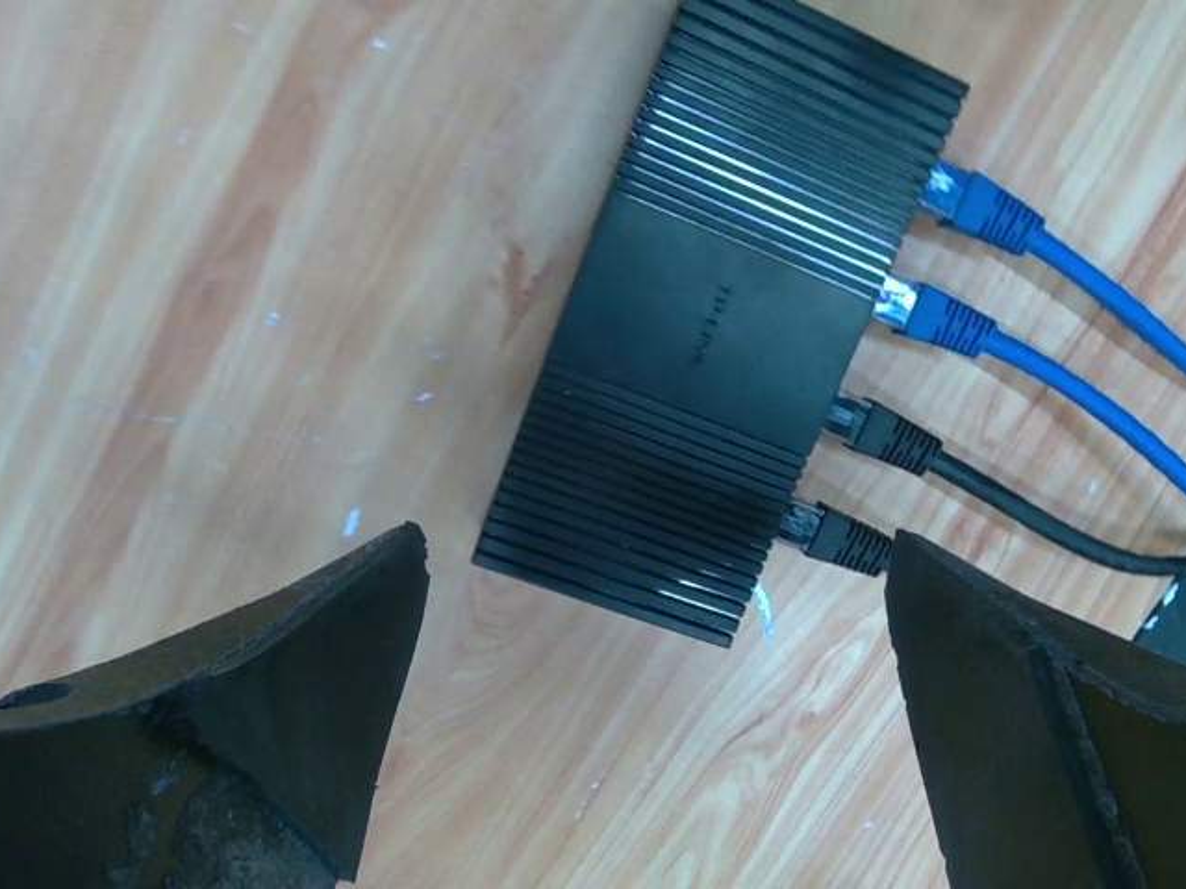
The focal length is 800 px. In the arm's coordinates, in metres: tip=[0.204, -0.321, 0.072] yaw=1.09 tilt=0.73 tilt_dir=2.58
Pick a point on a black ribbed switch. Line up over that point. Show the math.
Black ribbed switch: pixel (731, 336)
Where the gripper would land: (643, 503)
Error right in the picture ≈ 0.019 m
Error up in the picture ≈ 0.038 m
Picture right, in the arm's axes = (cos(yaw), sin(yaw)) = (cos(1.09), sin(1.09)) = (0.462, 0.887)
Picture up, in the arm's axes = (-sin(yaw), cos(yaw)) = (-0.887, 0.462)
Move = error right * picture right + error up * picture up = 0.019 * (0.462, 0.887) + 0.038 * (-0.887, 0.462) = (-0.025, 0.034) m
Target = tip + move = (0.204, -0.321) + (-0.025, 0.034) = (0.179, -0.287) m
Length of the move = sqrt((-0.025)^2 + 0.034^2) = 0.042 m
Lined up before moving (within 0.02 m)? 0.042 >= 0.02, so no
